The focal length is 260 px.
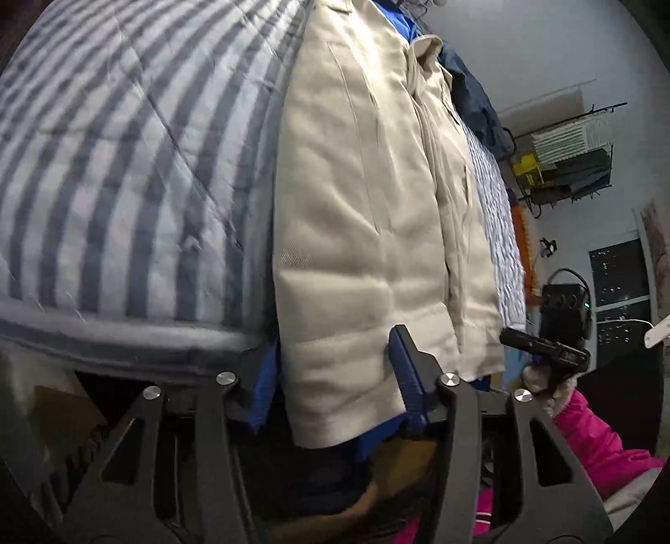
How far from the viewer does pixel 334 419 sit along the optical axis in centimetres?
10.6

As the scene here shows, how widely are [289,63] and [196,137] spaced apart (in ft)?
0.378

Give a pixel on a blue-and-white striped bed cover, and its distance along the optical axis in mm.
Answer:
[125, 167], 89 mm

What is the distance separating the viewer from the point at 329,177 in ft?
0.449

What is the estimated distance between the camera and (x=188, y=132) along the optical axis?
112 mm

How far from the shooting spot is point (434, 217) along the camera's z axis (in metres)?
0.199

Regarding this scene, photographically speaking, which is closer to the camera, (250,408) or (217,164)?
(250,408)

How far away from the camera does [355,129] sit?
0.159m

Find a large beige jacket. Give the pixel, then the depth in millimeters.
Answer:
(368, 218), 151 millimeters

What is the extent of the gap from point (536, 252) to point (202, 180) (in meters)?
2.285

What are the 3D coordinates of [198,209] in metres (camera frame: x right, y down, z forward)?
(-0.067, -0.029, 0.112)

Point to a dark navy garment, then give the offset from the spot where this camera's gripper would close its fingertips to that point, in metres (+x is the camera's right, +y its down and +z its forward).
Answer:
(473, 95), offset (0.342, -0.461, 0.341)

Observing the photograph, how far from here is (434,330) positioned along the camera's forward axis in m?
0.169

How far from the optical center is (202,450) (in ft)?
0.153

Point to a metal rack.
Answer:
(606, 109)

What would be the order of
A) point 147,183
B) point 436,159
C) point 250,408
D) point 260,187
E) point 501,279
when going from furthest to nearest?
point 501,279 → point 436,159 → point 260,187 → point 147,183 → point 250,408

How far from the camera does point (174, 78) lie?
106 mm

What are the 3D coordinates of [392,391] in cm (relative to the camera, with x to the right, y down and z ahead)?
(3.0, 6.5, 12.4)

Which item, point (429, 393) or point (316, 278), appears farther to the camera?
point (316, 278)

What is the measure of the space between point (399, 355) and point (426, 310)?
0.255ft

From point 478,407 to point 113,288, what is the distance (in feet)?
0.474
